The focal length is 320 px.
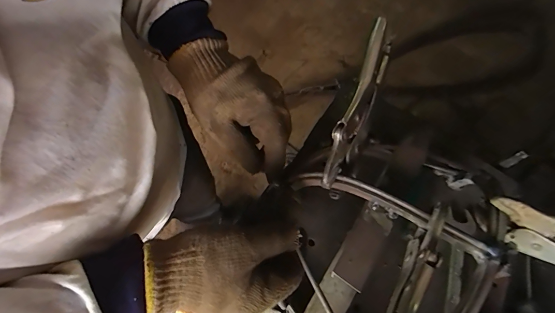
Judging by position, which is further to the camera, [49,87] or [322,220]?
[322,220]

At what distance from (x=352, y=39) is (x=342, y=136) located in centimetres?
136.8

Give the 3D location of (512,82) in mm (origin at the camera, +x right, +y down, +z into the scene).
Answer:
(1046, -331, 1436)

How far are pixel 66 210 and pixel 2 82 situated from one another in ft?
0.299

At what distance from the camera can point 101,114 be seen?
23.0cm

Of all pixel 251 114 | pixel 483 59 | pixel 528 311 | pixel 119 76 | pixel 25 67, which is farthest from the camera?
pixel 483 59

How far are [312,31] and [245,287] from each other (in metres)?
1.496

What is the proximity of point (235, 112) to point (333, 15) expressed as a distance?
1.455 metres

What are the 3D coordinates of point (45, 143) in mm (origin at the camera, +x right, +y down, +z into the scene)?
(-146, -8, 203)

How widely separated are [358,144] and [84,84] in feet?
0.760

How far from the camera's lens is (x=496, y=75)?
1479 millimetres

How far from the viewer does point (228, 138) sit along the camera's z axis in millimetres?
323

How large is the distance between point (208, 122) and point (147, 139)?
0.235 feet

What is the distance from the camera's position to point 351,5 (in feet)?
5.252

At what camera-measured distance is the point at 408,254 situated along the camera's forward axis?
25.7 cm

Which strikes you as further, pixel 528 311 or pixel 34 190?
pixel 528 311

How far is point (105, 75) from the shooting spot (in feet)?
0.770

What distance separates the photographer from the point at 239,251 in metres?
0.254

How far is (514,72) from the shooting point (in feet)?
4.757

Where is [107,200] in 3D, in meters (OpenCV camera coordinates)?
(-0.126, 0.033, 0.239)

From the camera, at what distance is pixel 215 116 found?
31.1 centimetres

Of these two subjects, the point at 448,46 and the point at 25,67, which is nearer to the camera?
the point at 25,67

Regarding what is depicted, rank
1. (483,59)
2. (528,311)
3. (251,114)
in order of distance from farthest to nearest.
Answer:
(483,59) → (528,311) → (251,114)
